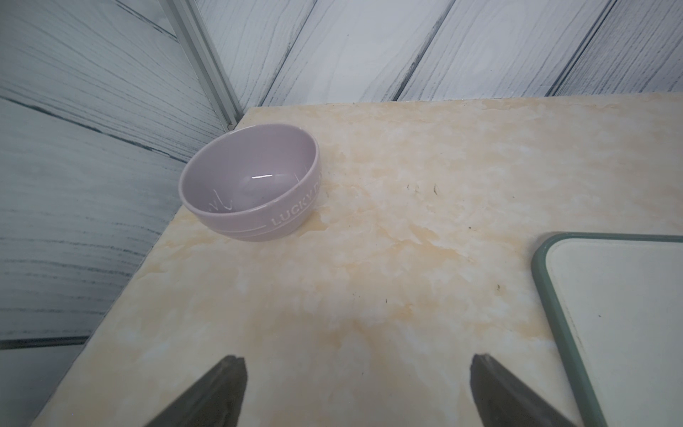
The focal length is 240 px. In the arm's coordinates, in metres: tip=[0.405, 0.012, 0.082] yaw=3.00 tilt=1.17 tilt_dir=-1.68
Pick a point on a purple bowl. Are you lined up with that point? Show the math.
Purple bowl: pixel (250, 180)
Going straight down, the gripper lands at: (352, 381)
Offset right in the image ~ -0.100 m
Offset up in the image ~ 0.163 m
Image right, in the arm's axes = (cos(yaw), sin(yaw)) = (cos(3.00), sin(3.00)) = (-0.990, 0.141)
Image up, in the arm's axes = (-sin(yaw), cos(yaw)) = (-0.141, -0.990)
Move = offset right * image right + offset up * image up = -0.100 * (-0.990, 0.141) + 0.163 * (-0.141, -0.990) = (0.076, -0.175) m
Goal = tip + move = (0.405, 0.012) + (0.076, -0.175) = (0.481, -0.163) m
Length of the move = sqrt(0.076**2 + (-0.175)**2) = 0.191 m
Lined up (within 0.02 m)? 0.191 >= 0.02, so no
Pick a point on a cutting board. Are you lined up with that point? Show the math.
Cutting board: pixel (608, 279)
Going straight down, the gripper lands at: (352, 381)
Offset right in the image ~ 0.190 m
Offset up in the image ~ 0.056 m
Image right, in the arm's axes = (cos(yaw), sin(yaw)) = (cos(3.00), sin(3.00)) = (-0.990, 0.141)
Image up, in the arm's axes = (-sin(yaw), cos(yaw)) = (-0.141, -0.990)
Move = offset right * image right + offset up * image up = 0.190 * (-0.990, 0.141) + 0.056 * (-0.141, -0.990) = (-0.196, -0.029) m
Goal = tip + move = (0.405, 0.012) + (-0.196, -0.029) = (0.209, -0.017) m
Length of the move = sqrt((-0.196)**2 + (-0.029)**2) = 0.198 m
Lined up (within 0.02 m)? 0.198 >= 0.02, so no
